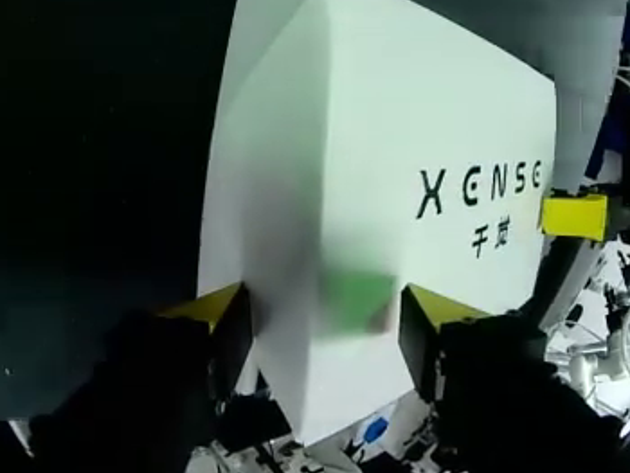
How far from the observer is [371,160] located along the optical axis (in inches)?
3.73

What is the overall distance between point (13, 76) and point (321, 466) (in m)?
2.741

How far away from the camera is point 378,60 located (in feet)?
0.286

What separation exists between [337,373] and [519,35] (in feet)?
0.816

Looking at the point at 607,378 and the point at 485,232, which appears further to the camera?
the point at 607,378

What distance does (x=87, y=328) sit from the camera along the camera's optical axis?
0.131 meters

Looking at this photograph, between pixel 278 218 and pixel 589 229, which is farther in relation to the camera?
pixel 589 229

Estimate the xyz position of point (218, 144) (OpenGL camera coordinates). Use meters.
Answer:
(-0.031, 0.029, -0.117)

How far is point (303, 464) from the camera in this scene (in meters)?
2.405

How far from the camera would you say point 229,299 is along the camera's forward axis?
0.341 feet

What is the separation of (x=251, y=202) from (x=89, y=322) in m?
0.088

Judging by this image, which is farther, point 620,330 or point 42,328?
point 620,330

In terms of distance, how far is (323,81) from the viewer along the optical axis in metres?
0.081

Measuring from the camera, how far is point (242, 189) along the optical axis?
111mm

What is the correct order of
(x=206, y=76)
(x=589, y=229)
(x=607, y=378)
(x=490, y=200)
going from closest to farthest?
(x=206, y=76)
(x=490, y=200)
(x=589, y=229)
(x=607, y=378)

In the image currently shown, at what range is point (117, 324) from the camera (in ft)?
0.456

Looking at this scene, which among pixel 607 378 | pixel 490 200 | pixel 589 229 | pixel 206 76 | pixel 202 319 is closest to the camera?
pixel 202 319

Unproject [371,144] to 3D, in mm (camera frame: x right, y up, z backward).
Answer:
(14, 23, -93)

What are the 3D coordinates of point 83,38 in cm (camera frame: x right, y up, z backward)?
(-6.7, 5.1, -8.2)

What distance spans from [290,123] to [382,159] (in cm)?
2.6

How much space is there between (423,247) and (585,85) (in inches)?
17.24

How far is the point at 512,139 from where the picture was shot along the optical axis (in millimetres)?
153

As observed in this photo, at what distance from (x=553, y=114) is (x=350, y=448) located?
2.856m
